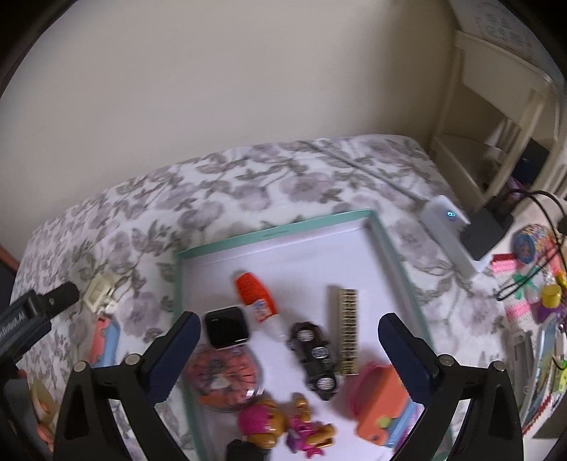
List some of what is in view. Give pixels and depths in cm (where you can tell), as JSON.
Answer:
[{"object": "white power strip", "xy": [448, 230], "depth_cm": 21.6}, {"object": "black toy car", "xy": [315, 358], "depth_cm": 16.0}, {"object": "round clear case", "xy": [225, 376]}, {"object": "gold patterned bar", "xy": [347, 329], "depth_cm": 18.1}, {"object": "teal-rimmed tray", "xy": [275, 232], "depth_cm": 23.6}, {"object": "orange glue bottle", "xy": [253, 296], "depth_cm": 20.3}]

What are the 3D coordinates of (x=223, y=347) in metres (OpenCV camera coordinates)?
(-0.052, 0.079, 0.159)

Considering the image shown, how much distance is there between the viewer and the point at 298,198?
28.9 centimetres

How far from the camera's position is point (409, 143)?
0.345 metres

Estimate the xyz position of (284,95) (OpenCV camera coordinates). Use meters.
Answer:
(-0.005, -0.266, 0.306)

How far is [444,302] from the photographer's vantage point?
19.9 cm

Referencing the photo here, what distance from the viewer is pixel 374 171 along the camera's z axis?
0.301m

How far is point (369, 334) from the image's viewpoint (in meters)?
0.193

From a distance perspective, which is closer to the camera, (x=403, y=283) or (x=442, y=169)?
(x=403, y=283)

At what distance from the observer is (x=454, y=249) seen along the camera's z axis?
0.700ft

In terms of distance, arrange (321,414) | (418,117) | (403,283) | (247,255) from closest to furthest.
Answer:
(321,414) < (403,283) < (247,255) < (418,117)

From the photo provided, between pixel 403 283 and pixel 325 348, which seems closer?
pixel 325 348

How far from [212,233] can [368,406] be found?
0.257 metres

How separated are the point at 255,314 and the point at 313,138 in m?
0.339

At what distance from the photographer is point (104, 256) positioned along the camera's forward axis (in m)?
0.273

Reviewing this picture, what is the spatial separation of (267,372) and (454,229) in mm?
269

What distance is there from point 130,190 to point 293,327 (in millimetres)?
413

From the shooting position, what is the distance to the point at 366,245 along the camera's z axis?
0.798 ft
